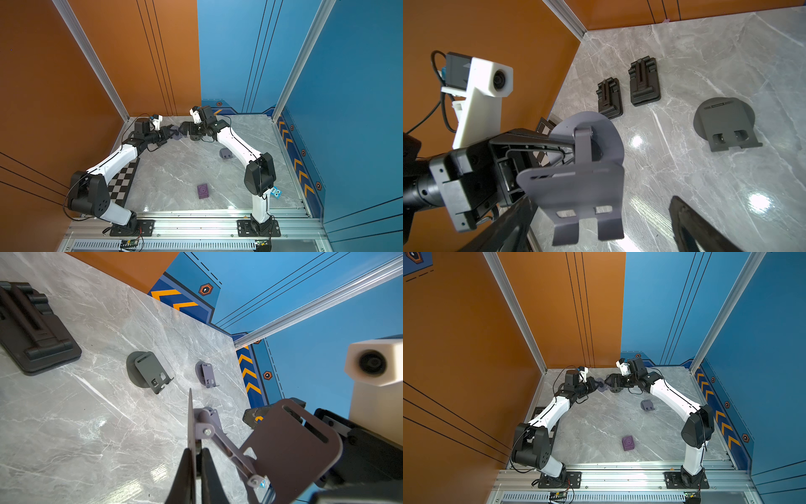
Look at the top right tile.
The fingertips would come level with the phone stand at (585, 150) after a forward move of 49 millimeters.
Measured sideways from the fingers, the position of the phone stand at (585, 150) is 15 millimeters left.
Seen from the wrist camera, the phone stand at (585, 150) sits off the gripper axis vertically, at 4 millimeters up.
